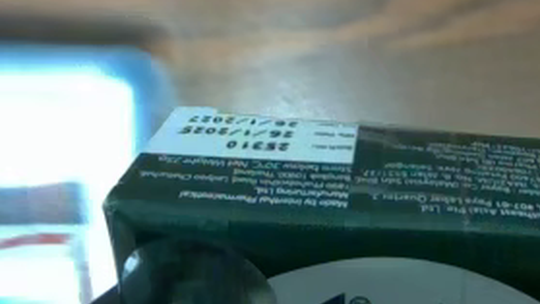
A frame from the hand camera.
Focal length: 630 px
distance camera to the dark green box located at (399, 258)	6.7 cm
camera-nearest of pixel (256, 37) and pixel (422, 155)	Pixel (422, 155)
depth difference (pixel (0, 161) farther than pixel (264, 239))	21.4 cm
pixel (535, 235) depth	6.3 cm
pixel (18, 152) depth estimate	28.0 cm
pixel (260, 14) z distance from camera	26.6 cm
